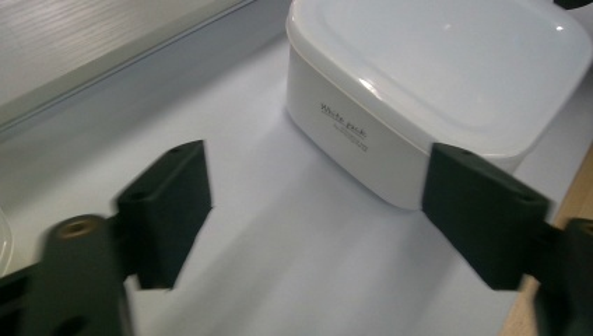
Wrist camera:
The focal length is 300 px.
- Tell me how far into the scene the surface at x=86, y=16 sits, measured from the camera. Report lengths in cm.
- 18.2 cm
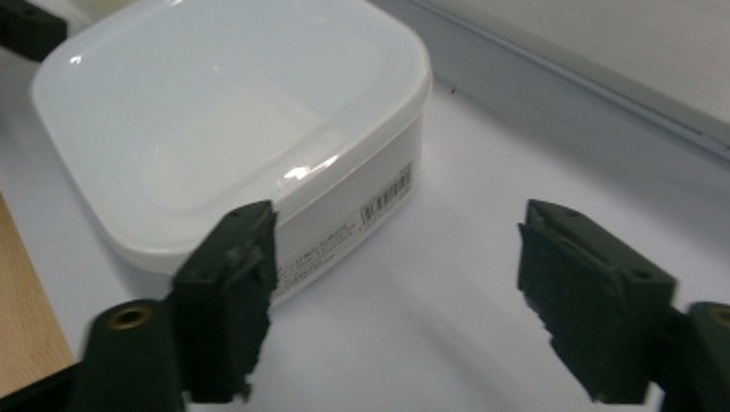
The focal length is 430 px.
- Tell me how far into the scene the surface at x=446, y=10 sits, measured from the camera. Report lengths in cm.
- 23.8 cm
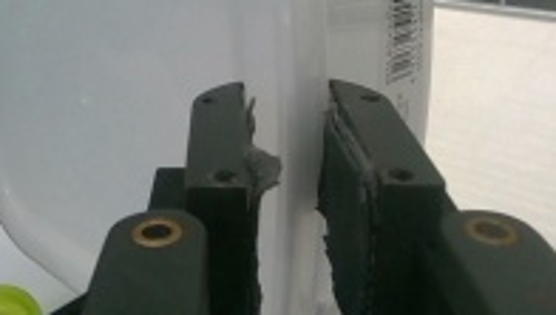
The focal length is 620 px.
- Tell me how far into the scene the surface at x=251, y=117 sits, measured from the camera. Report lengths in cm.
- 10.8 cm
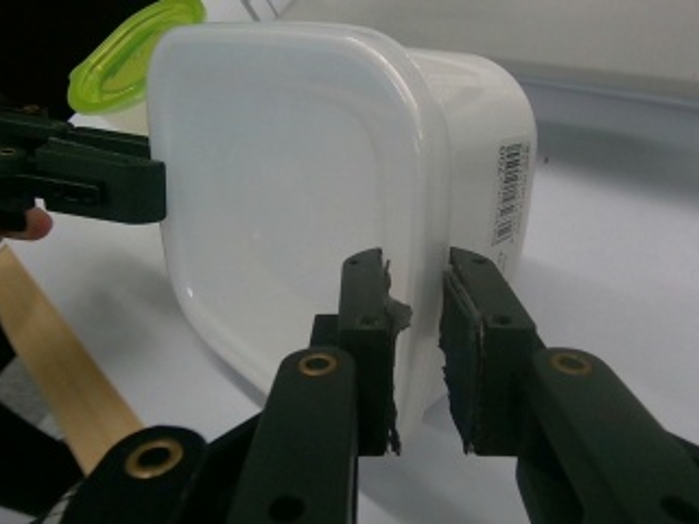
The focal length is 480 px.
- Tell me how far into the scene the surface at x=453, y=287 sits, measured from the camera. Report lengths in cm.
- 9.0 cm
